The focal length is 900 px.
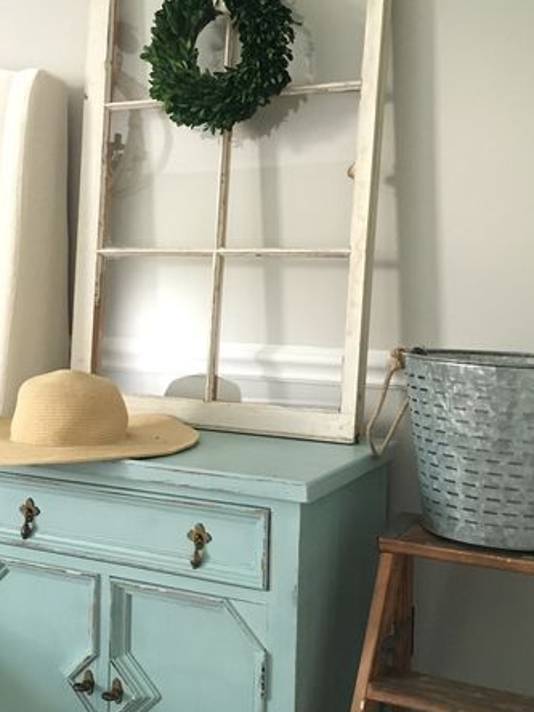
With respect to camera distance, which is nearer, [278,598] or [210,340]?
[278,598]

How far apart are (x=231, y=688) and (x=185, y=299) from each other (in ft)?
2.88

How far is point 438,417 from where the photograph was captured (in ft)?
4.91

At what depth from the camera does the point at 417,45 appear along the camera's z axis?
186 centimetres

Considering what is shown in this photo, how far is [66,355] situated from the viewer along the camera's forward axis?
2201 millimetres

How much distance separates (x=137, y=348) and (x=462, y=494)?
90 cm

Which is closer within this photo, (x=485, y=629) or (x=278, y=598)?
(x=278, y=598)

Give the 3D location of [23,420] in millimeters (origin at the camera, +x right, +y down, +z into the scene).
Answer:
(-452, 121, 1668)

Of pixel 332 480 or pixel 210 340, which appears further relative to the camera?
pixel 210 340

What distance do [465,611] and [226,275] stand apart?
2.89 ft

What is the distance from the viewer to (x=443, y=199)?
1.85 m

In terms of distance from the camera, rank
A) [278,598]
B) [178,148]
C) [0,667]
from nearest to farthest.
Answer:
1. [278,598]
2. [0,667]
3. [178,148]

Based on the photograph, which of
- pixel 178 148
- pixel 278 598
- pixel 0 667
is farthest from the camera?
pixel 178 148

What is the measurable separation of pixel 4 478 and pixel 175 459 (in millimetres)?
363

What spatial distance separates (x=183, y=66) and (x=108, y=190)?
1.14 ft

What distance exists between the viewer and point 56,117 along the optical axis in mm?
2125

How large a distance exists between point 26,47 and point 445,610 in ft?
5.46

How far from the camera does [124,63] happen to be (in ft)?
6.91

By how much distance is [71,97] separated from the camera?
7.29ft

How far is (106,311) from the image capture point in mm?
2119

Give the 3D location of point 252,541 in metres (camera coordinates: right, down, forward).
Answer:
(-0.02, 0.31, 1.49)

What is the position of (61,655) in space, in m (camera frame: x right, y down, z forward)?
(-0.38, 0.56, 1.67)

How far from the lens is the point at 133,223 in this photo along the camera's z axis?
2.09m
